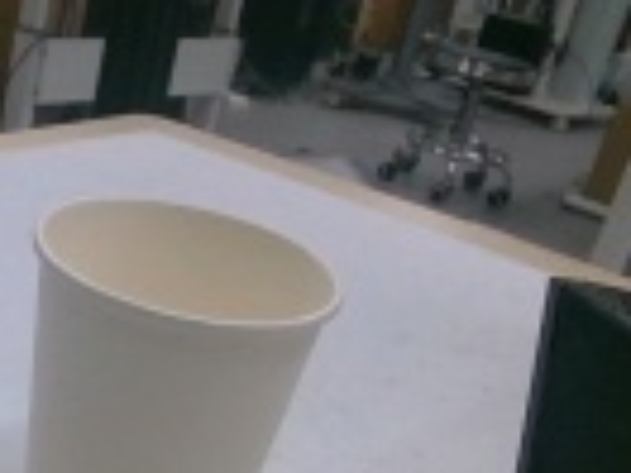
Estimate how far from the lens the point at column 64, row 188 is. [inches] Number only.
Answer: 22.1
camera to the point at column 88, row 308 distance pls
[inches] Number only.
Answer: 8.5
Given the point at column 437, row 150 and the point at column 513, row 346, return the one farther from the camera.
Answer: point at column 437, row 150
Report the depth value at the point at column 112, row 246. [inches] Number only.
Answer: 10.4
